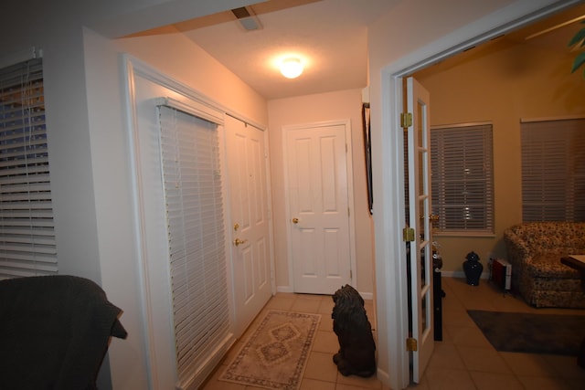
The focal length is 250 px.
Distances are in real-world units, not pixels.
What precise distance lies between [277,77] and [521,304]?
12.0 ft

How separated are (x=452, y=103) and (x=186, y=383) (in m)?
4.42

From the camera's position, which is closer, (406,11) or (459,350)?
(406,11)

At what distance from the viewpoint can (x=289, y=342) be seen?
7.52 feet

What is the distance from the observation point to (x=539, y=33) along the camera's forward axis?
2545mm

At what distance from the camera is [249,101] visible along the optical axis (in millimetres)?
2725

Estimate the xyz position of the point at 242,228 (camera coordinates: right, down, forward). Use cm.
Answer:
(-50, 34, 249)

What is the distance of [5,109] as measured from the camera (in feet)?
4.53

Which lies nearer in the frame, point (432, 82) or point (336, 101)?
point (336, 101)

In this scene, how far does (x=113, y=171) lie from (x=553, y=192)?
480 centimetres

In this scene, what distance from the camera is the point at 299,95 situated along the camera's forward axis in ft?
10.3

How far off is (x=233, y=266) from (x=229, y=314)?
420mm

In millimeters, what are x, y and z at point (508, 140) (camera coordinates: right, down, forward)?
(2963, -752, 3389)

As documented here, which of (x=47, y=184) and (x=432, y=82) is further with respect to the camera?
(x=432, y=82)

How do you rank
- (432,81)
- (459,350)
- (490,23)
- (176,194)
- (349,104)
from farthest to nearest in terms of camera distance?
(432,81), (349,104), (459,350), (176,194), (490,23)

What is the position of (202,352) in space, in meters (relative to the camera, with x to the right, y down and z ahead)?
(-0.67, 1.17, 1.84)

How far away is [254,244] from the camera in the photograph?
2750 millimetres

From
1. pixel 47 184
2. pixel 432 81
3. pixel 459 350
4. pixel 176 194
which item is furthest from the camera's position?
pixel 432 81

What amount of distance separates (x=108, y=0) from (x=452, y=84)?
13.3 feet

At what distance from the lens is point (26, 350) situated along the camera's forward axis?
972mm

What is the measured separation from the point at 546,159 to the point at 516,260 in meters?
1.45

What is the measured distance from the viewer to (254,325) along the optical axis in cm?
259

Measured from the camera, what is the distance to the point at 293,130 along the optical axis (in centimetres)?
318
